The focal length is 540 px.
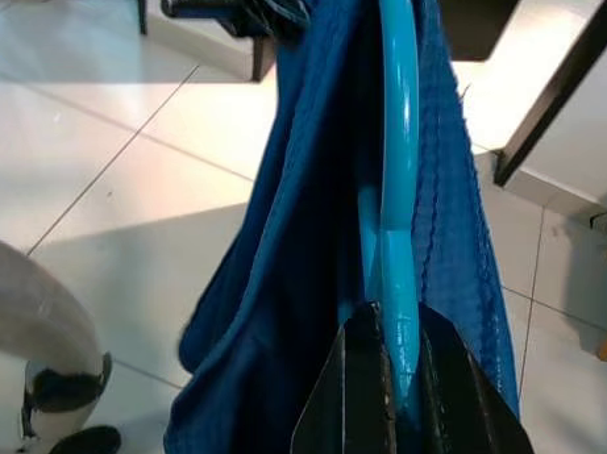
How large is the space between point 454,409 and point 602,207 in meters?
1.431

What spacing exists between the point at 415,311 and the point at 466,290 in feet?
0.136

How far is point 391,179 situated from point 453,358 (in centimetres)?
3.3

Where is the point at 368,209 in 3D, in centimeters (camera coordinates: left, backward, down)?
(-1.4, -11.1, -0.4)

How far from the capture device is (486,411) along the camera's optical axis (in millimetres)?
71

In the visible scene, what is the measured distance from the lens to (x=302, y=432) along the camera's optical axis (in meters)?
0.073

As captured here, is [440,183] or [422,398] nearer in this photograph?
[422,398]

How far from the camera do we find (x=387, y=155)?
95 mm

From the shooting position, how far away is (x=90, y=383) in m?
0.627

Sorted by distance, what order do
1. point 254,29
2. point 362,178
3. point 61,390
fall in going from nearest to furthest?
point 362,178, point 254,29, point 61,390

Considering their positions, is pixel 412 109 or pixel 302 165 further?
pixel 302 165

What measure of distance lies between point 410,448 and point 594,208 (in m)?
1.431

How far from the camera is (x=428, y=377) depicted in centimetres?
7.6

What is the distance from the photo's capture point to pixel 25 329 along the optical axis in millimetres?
529

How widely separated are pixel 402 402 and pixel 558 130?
1302 mm

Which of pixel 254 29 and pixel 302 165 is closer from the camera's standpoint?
pixel 302 165

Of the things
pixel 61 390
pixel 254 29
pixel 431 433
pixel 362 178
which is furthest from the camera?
pixel 61 390

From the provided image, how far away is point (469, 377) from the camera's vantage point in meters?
0.076

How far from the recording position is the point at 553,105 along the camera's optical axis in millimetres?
1174

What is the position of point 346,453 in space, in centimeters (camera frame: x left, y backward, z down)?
(-0.5, -6.5, 2.8)

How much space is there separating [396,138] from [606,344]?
49.25 inches

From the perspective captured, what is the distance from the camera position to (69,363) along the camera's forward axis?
1.920ft

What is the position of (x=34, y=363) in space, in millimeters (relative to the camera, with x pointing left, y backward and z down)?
(288, -591, 148)
